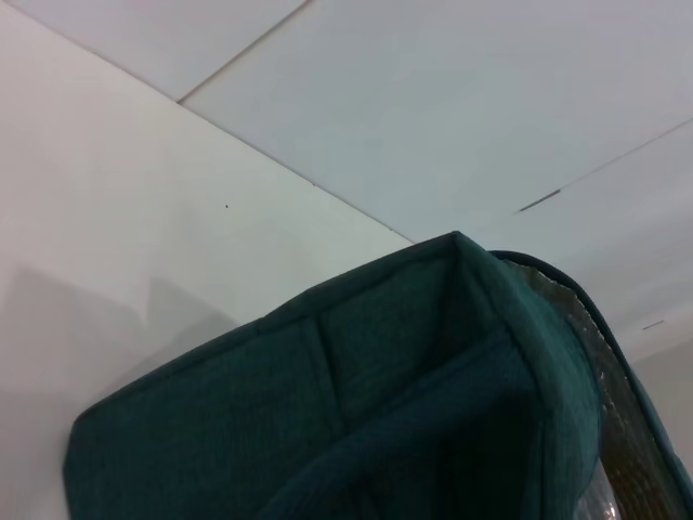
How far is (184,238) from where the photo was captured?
360 millimetres

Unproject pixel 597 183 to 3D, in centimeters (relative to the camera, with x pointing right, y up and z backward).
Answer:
(25.0, 7.7, -64.4)

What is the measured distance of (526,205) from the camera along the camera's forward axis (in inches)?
25.62

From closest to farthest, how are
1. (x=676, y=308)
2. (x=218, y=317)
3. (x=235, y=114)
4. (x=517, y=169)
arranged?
(x=218, y=317) < (x=235, y=114) < (x=517, y=169) < (x=676, y=308)

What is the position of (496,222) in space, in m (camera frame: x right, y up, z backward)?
(0.159, 0.041, -0.671)

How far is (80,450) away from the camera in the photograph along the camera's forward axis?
0.784 feet

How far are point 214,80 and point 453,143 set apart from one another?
20.5cm

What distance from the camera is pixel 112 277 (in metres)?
0.300

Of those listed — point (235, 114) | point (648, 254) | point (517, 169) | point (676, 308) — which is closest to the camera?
point (235, 114)

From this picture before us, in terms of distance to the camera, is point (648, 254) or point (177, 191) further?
point (648, 254)

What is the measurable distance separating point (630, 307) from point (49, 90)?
38.20 inches

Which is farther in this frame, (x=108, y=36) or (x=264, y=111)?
(x=264, y=111)

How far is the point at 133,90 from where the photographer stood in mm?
382

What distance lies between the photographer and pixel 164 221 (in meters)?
0.351

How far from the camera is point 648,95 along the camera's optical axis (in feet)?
1.734

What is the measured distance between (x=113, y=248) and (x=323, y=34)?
0.178m

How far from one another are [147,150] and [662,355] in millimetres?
1391

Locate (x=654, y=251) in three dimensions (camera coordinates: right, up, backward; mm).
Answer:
(408, 15, -862)

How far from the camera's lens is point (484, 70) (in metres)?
0.452

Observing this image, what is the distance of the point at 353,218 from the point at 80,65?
0.274 metres

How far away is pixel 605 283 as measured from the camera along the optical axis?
0.930 meters

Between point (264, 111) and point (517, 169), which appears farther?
point (517, 169)

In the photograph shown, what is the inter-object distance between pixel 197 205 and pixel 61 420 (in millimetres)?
169
